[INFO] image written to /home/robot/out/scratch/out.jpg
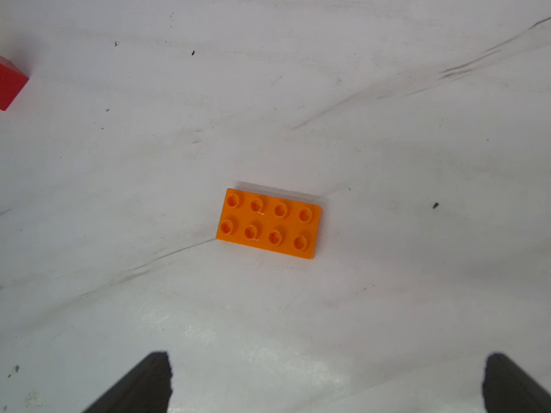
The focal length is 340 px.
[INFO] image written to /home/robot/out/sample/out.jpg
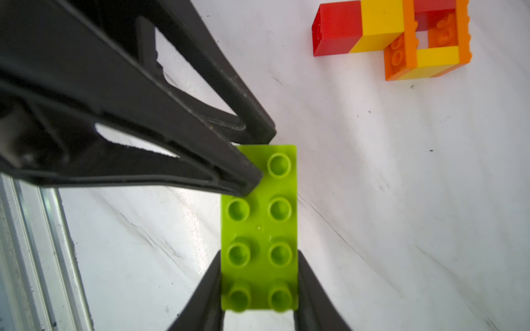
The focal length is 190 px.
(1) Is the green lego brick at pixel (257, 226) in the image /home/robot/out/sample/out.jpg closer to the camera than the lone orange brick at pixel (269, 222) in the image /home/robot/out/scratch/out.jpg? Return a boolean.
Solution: true
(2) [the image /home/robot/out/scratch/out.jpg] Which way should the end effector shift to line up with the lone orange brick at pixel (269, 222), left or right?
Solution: left
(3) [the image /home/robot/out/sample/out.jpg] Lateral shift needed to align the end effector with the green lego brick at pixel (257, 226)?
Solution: 0.1 centimetres left
